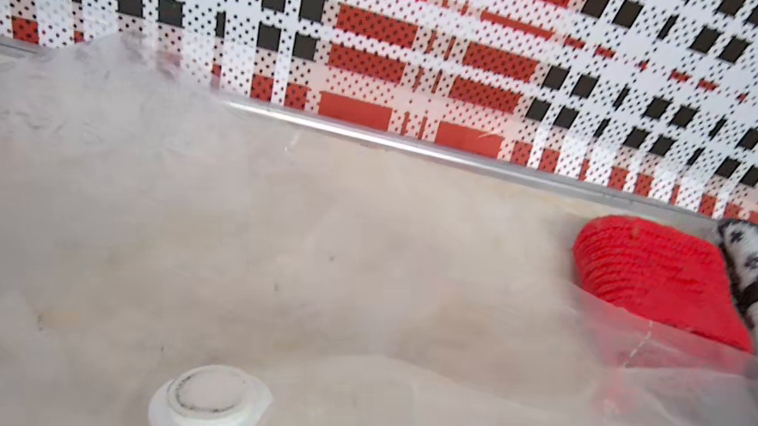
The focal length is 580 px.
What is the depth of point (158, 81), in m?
0.469
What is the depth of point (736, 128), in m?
0.569
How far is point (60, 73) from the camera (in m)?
0.438
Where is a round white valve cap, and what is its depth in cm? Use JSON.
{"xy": [208, 407], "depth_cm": 30.4}
